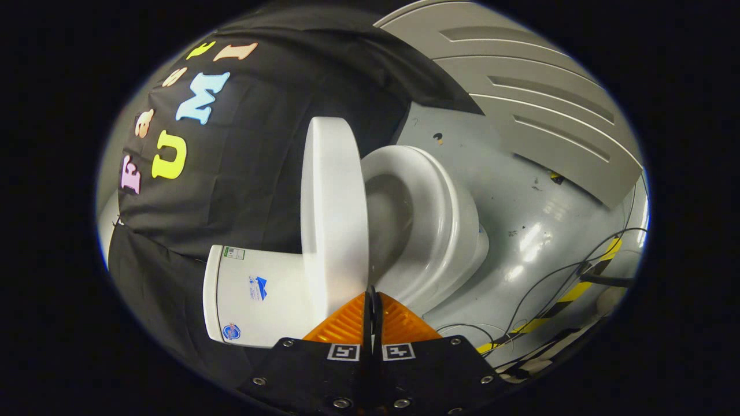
### How far into the scene is pixel <304, 147>, counting from the camera? (Unit: cm)
89.5 centimetres

### What distance separates pixel <396, 128> from pixel <528, 258>? (Unit: cm)
104.0 centimetres

### Distance, pixel <423, 144> to pixel <304, 147>? (Unit: cm)
61.5 centimetres

### What's the z-distance of pixel <467, 324> from the camera? (Unit: cm)
50.2 centimetres

### Find the distance between pixel <423, 144> and the camera. (Unit: cm)
85.5 centimetres

### For this image, is pixel <528, 258> less than 30 centimetres away from the camera? (yes/no)
no

### distance from camera to pixel <441, 244>? (Unit: cm)
21.7 centimetres

